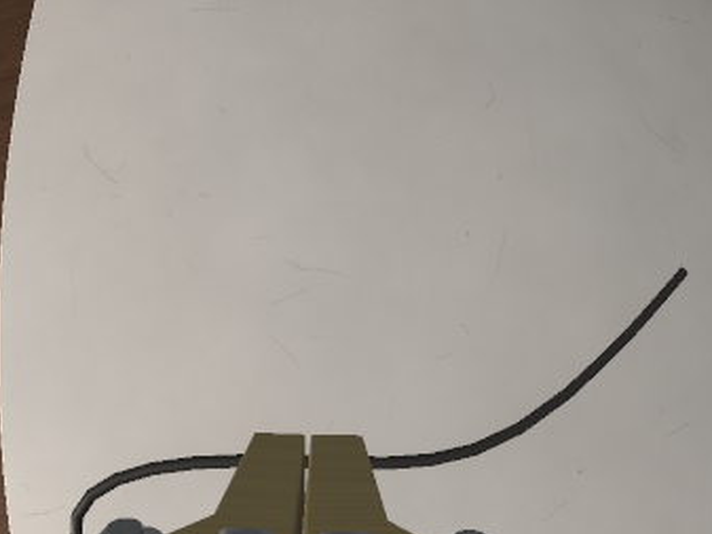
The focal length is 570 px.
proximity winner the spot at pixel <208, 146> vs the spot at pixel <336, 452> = the spot at pixel <336, 452>
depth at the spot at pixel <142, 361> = 9 in
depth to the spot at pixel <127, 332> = 9 in
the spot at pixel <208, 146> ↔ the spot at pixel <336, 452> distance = 8 in
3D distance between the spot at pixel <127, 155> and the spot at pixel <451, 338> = 7 in
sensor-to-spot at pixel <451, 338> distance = 10 in
